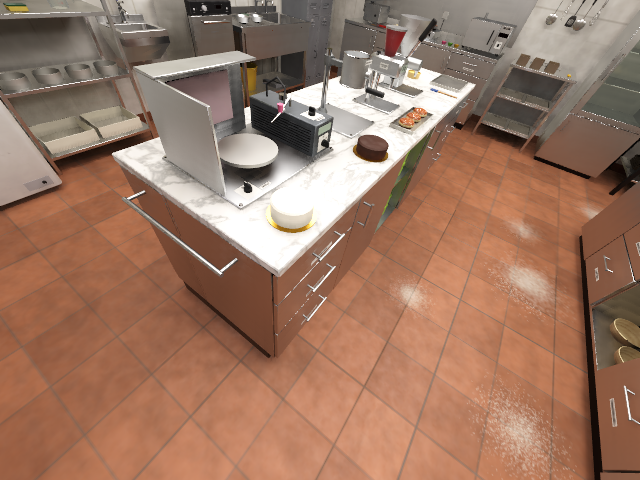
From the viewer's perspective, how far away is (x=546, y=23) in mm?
3115

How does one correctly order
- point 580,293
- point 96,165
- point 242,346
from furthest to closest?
point 96,165 → point 580,293 → point 242,346

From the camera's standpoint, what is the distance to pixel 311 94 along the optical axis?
5.247 ft

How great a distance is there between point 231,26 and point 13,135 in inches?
80.50

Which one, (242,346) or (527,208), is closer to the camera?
(242,346)

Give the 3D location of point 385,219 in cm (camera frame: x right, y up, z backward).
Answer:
(54.1, 16.9, -209.8)

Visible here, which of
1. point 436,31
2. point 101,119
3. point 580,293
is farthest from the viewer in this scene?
point 436,31

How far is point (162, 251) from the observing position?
1755 mm

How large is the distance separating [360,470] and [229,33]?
3604 mm

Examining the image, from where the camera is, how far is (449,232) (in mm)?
2256

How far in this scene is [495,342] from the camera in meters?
1.610

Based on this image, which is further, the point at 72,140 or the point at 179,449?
the point at 72,140

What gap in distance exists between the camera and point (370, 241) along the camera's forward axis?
6.140 feet

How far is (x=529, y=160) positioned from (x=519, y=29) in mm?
1679

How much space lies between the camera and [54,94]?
7.153ft

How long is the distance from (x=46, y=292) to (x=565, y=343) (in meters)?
3.223

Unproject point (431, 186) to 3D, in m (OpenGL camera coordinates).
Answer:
(1.191, 0.571, -2.713)

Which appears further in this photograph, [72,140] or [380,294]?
[72,140]

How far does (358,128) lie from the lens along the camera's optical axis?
132.8 cm

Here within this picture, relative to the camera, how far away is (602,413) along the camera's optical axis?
4.184ft

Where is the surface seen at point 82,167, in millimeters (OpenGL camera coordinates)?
(-2084, 636, -2230)

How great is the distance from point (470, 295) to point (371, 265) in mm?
732

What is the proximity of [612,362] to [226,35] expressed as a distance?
3997mm
